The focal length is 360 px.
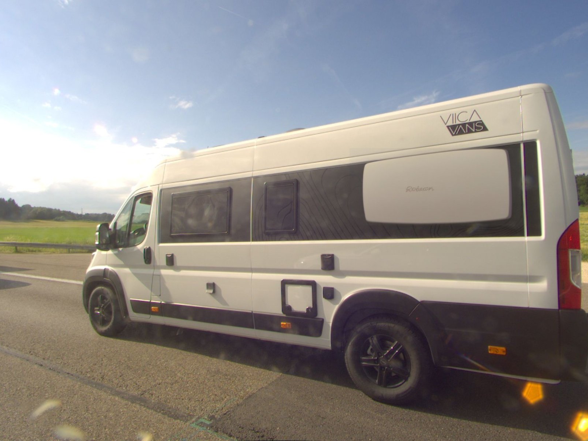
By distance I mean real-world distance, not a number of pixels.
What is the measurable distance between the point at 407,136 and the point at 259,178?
150 centimetres

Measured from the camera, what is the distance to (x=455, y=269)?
2.86 meters

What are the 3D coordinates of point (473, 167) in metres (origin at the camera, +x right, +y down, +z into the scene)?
(1.36, -0.39, 2.83)

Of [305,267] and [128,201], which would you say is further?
[128,201]

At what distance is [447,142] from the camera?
9.80 feet

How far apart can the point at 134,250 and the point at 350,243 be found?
301cm

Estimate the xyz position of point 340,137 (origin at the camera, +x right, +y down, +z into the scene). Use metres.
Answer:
(0.43, -0.75, 3.46)

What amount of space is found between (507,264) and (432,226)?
569 mm

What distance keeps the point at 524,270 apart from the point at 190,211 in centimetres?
369

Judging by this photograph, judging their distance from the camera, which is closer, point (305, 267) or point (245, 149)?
point (305, 267)

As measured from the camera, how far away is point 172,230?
14.3 ft

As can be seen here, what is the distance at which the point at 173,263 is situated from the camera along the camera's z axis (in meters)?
4.19

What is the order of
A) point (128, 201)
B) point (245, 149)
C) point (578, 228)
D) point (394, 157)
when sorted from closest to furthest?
point (578, 228) → point (394, 157) → point (245, 149) → point (128, 201)

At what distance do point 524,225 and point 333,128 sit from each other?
5.83 feet

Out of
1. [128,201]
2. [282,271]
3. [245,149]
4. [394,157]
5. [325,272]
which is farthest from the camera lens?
[128,201]

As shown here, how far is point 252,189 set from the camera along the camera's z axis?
12.3 ft

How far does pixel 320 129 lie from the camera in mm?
3603

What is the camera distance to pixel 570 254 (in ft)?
8.28

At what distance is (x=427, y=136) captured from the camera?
3.07 meters

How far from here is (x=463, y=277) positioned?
282cm

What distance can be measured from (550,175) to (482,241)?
618 millimetres

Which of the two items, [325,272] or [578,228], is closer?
[578,228]

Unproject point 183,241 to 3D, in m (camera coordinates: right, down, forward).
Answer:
(-1.34, 0.25, 4.31)
